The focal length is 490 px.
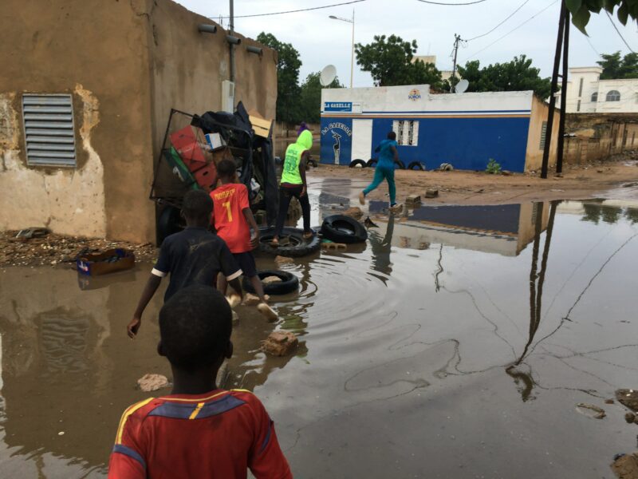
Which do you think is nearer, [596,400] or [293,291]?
[596,400]

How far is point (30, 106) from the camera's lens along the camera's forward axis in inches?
314

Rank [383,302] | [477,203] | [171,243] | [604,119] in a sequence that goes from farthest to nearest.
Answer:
[604,119] → [477,203] → [383,302] → [171,243]

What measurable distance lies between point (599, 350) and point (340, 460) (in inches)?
112

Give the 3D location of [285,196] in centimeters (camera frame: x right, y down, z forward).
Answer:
(-56, -71, 814)

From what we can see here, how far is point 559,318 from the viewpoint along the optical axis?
520cm

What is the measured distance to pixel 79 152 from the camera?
7.91 meters

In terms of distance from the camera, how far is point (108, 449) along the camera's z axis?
296cm

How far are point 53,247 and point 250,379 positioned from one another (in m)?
5.38

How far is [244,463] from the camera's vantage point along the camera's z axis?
148 cm

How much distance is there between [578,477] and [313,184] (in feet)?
53.6

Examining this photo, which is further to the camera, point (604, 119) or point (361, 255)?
point (604, 119)

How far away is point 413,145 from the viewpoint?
26.8 metres

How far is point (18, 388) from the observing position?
365cm

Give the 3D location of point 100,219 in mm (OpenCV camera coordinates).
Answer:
(-3537, -317, 7984)

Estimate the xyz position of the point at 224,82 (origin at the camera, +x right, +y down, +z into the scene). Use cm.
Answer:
(-193, -321, 1008)

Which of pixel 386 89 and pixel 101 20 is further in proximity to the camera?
pixel 386 89

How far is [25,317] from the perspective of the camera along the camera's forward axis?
509 cm

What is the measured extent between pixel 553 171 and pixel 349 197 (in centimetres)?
1476

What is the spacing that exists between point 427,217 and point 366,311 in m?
6.70

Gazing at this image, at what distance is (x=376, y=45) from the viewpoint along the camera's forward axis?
145ft

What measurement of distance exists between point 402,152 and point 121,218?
2127 cm

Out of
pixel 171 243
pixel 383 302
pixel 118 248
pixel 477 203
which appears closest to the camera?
pixel 171 243
